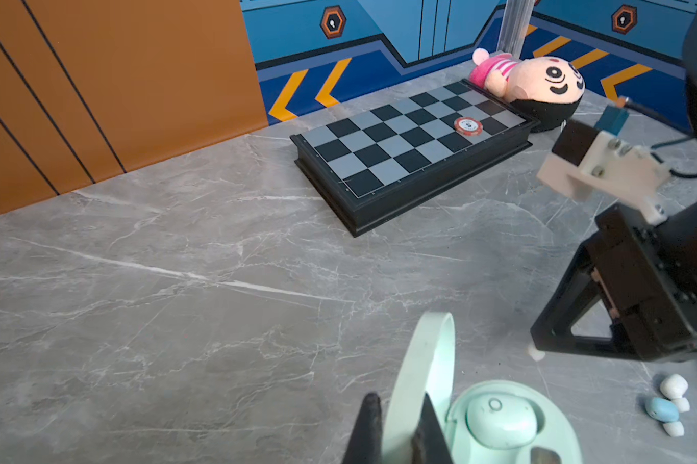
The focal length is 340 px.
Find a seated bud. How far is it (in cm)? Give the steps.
Pixel: (500, 416)
Opposite edges: (466, 422), (538, 420)
Size in pixels = sqrt((538 - 466)^2 + (422 - 420)^2) = 72 px
Physical size: about 2.2 cm
Distance = focal length * physical size / size in pixels = 340 * 2.2 / 72 = 10.4 cm
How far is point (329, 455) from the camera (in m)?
0.244
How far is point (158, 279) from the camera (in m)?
0.335
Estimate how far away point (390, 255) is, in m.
0.367
